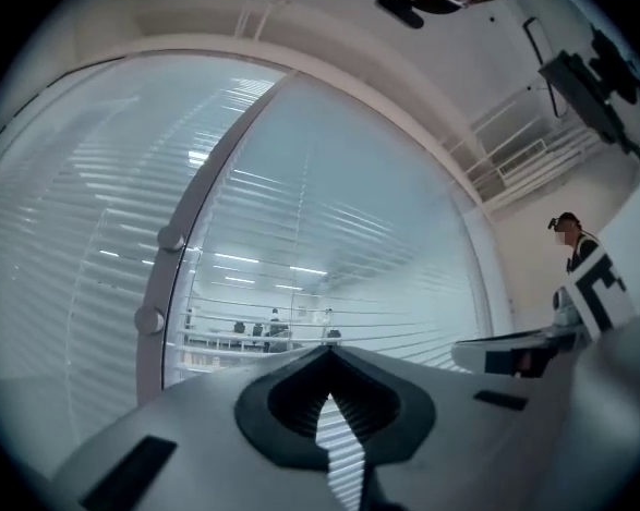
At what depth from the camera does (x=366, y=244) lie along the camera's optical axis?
33.8cm

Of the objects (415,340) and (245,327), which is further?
(415,340)

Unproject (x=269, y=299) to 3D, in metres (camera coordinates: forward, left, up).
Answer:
(0.223, 0.071, -0.061)

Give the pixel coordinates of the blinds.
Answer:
(336, 267)

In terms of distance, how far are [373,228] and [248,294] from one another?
294mm

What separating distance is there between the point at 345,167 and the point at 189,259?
409mm

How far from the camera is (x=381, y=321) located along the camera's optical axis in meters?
0.281

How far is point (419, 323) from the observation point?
0.321 metres

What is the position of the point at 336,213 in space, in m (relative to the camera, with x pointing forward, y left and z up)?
(0.334, -0.033, 0.088)

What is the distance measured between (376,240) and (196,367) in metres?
0.386

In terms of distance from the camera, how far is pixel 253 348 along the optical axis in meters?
0.189

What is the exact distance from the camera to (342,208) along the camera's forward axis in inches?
13.66

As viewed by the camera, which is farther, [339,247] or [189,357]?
[339,247]

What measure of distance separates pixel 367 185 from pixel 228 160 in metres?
0.340

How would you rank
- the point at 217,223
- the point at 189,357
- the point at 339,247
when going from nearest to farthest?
the point at 189,357
the point at 217,223
the point at 339,247

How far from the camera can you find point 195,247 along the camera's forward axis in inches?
7.71

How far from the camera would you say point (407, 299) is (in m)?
0.330

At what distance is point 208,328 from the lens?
17.5 centimetres

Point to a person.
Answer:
[572,246]
